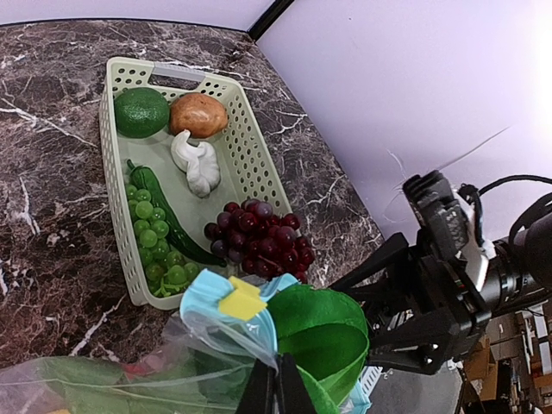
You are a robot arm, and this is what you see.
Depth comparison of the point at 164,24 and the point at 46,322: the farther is the point at 164,24.
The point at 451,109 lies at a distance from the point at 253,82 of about 45 centimeters.
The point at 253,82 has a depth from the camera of 62 centimeters.
